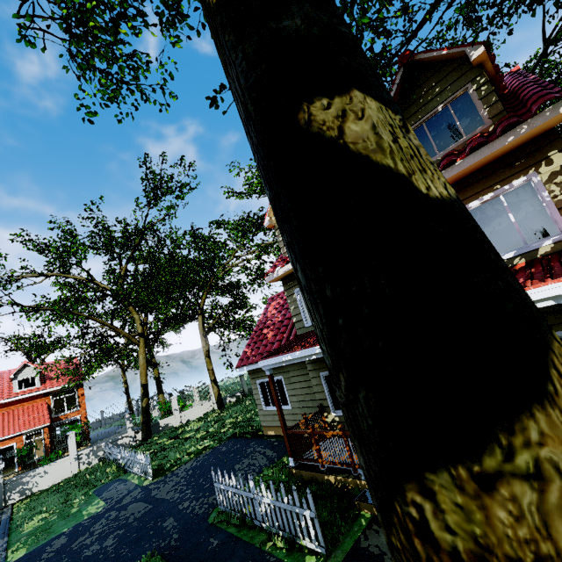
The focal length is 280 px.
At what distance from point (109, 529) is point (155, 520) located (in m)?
1.73

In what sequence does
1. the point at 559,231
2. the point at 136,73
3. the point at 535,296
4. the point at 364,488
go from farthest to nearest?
1. the point at 136,73
2. the point at 364,488
3. the point at 559,231
4. the point at 535,296

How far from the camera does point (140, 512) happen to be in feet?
30.1

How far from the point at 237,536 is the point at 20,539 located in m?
9.88

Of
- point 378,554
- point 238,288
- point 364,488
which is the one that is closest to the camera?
point 378,554

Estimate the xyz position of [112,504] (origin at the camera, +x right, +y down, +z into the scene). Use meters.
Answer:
(-6.33, 8.41, 10.58)

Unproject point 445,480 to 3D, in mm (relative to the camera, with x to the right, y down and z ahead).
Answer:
(353, 429, 603)

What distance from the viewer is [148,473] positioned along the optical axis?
39.9ft

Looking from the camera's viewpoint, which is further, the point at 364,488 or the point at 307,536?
the point at 364,488

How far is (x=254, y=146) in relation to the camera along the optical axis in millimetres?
1207

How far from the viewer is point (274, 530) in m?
6.07

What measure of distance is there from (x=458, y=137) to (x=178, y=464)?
15.9 m

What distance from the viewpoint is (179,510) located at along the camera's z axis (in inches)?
335

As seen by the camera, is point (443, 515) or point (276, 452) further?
point (276, 452)

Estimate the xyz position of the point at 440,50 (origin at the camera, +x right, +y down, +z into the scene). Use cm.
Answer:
(354, -512, 625)

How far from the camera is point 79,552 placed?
788 cm

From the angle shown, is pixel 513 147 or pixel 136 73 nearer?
pixel 513 147

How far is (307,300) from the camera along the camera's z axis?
1000mm

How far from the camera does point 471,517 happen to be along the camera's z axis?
566 mm

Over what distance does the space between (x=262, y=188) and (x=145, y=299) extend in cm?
1989

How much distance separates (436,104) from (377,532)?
9.12m

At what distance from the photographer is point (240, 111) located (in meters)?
1.30

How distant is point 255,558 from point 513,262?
7.88m
